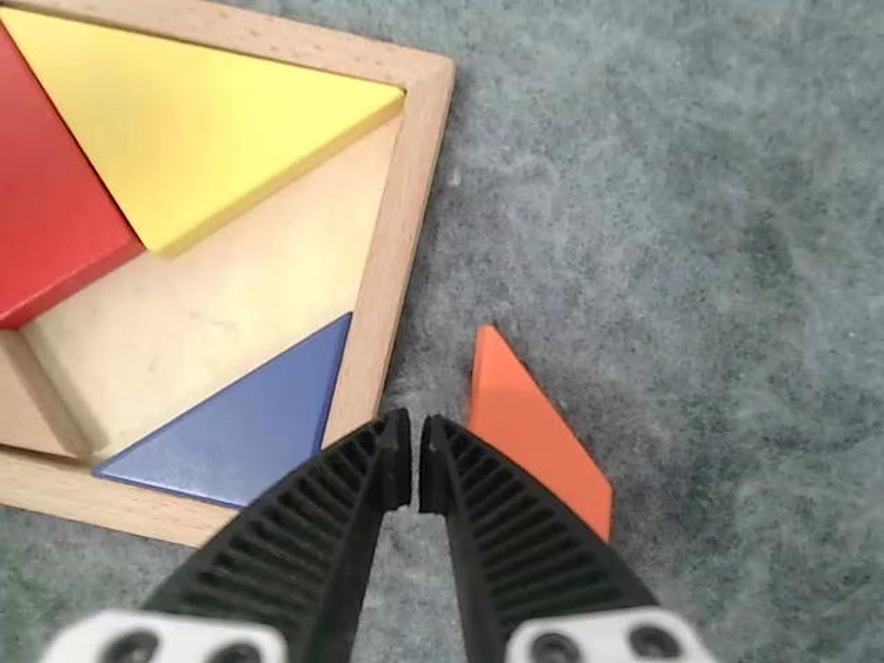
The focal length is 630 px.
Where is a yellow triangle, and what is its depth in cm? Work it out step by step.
Pixel: (191, 131)
Edges: (160, 252), (202, 48)
Size in pixels = √((202 - 160)² + (252 - 48)²) = 208 px
Actual size ≈ 4.9 cm
Depth = focal length × actual size / size in pixels = 630 × 4.9 / 208 = 14.8 cm
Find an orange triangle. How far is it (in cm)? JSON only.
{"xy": [514, 417], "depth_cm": 14.2}
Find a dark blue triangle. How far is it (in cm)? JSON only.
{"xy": [246, 435], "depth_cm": 14.2}
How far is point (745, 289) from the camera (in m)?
0.156
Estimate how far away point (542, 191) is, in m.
0.156
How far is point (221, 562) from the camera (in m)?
0.087
